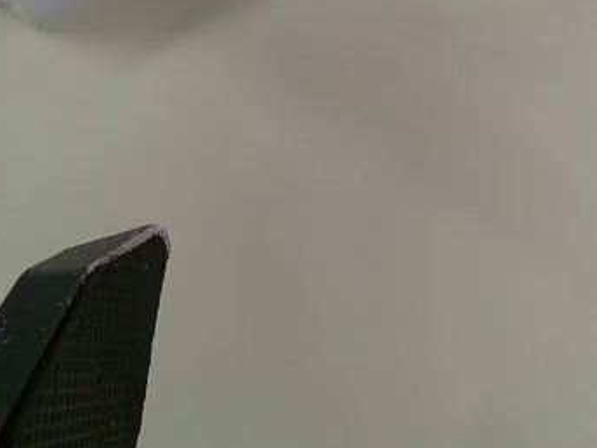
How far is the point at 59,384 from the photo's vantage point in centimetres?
6.7

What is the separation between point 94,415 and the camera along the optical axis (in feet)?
0.246

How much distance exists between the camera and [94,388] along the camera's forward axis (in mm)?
75

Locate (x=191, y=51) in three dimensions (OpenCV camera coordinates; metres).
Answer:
(-0.037, -0.061, 0.238)

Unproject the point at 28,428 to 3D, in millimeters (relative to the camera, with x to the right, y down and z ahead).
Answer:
(-23, 18, 62)

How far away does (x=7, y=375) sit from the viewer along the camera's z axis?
0.063m

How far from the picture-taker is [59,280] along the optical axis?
72mm

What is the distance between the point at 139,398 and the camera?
90 millimetres

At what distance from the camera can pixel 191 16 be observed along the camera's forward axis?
9.72 inches

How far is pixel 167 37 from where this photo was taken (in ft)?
0.793

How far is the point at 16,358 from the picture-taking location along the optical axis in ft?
0.211

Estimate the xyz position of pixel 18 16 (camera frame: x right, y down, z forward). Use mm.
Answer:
(-100, -75, 246)

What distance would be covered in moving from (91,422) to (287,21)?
19.7 cm
